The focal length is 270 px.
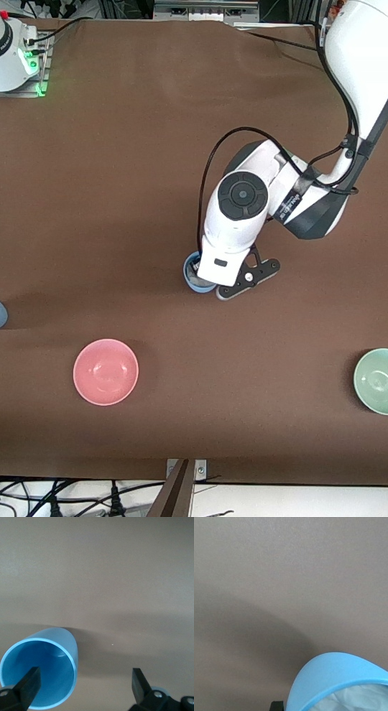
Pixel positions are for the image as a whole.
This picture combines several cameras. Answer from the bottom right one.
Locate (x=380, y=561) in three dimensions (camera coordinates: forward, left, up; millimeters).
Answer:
(240, -82, 48)

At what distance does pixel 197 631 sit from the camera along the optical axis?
0.825ft

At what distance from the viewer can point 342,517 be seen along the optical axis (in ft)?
0.770

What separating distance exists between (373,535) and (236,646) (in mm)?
162

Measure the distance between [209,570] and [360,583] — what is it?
138 mm

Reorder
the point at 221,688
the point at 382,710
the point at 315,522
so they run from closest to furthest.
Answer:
the point at 382,710
the point at 315,522
the point at 221,688

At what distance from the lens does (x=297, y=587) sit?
24.4 cm

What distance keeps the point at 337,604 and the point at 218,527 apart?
0.417ft

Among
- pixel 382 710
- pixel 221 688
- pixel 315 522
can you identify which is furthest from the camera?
pixel 221 688

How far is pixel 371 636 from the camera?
0.821ft

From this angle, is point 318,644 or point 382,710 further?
point 318,644

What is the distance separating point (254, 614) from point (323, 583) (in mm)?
70

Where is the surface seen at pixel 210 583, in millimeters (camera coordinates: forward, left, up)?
(245, 73, 28)

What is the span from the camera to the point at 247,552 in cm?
24.0

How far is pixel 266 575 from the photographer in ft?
0.797

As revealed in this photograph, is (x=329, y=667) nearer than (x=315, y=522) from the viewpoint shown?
Yes

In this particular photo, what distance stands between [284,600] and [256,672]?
75mm

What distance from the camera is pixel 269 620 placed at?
0.249 m

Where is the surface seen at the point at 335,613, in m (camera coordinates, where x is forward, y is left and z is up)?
(0.247, -0.042, 0.001)

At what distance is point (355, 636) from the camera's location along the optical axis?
25.1 centimetres

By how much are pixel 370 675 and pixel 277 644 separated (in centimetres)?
13.5

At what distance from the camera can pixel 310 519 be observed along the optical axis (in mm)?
235
